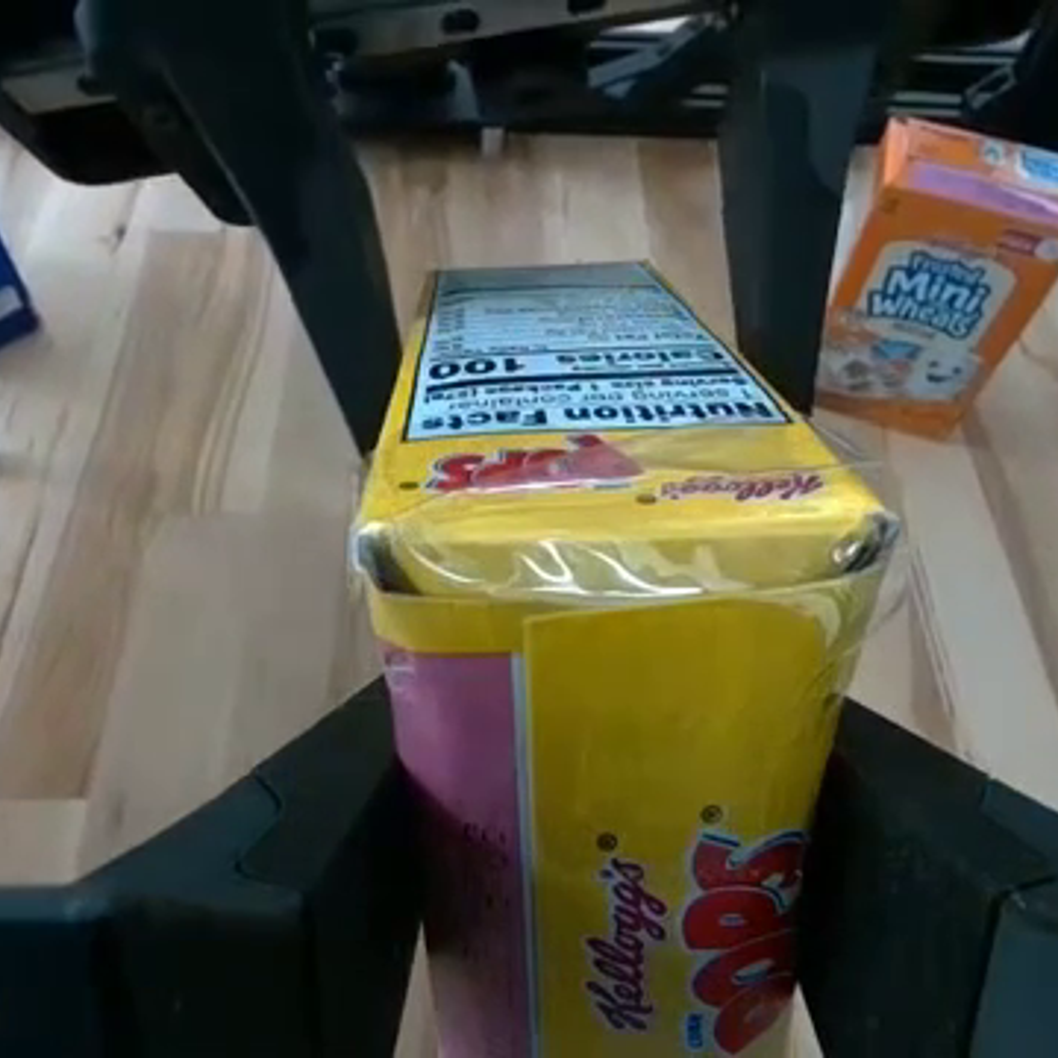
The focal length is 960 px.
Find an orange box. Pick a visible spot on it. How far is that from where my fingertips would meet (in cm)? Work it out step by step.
Where the fingertips would meet: pixel (602, 703), depth ≈ 11.0 cm
Orange box: pixel (968, 239), depth ≈ 34.5 cm
Forward = object depth - fingertip depth = 34.5 - 11.0 = 23.5 cm
Right of the fingertips ≈ 15.6 cm
Down from the fingertips ≈ -12.8 cm
Straight-line distance = √(forward² + right² + down²) = √(23.5² + 15.6² + (-12.8)²) = 31.0 cm
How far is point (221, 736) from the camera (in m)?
0.340
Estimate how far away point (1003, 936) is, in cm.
5.8
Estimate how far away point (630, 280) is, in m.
0.147
